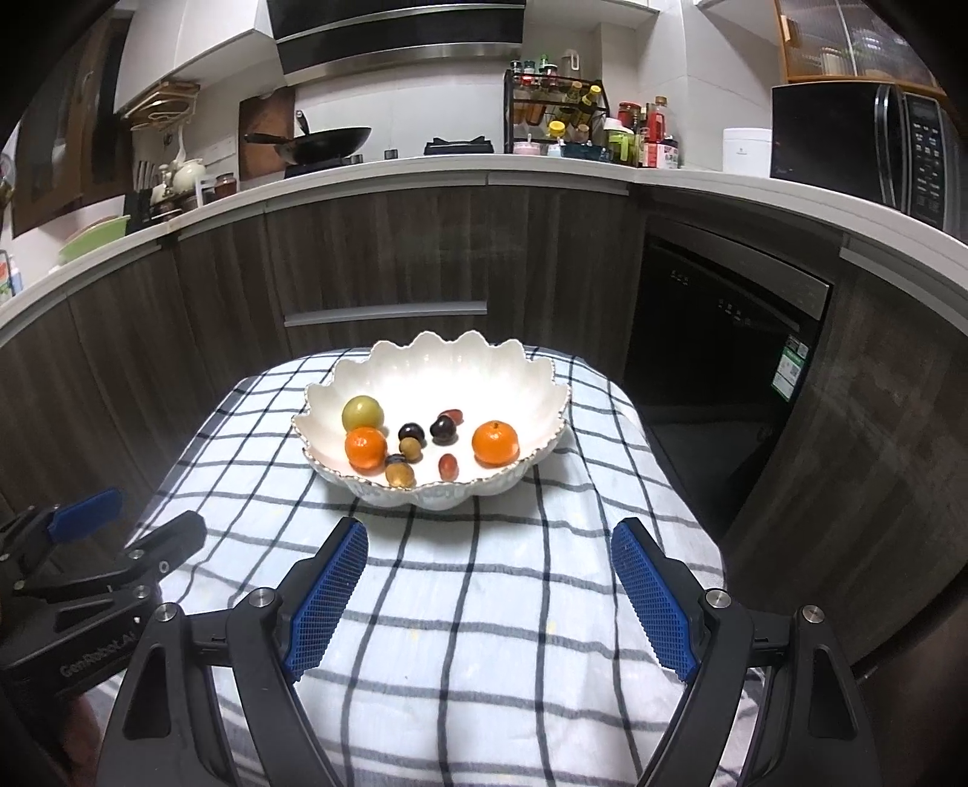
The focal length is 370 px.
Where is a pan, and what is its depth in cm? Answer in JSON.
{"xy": [337, 143], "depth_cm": 83.1}
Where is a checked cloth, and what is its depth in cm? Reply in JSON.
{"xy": [489, 651], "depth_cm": 22.0}
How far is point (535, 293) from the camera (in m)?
0.930
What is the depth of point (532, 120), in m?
0.989
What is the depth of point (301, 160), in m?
0.844
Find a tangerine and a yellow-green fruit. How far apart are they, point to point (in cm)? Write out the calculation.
Tangerine: at (495, 447), depth ≈ 35.5 cm
Yellow-green fruit: at (361, 411), depth ≈ 37.6 cm
Gap in the image plane ≈ 14.5 cm
Depth gap = 37.6 - 35.5 = 2.1 cm
Total distance = √(gap in the image plane² + depth gap²) = √(14.5² + 2.1²) = 14.7 cm
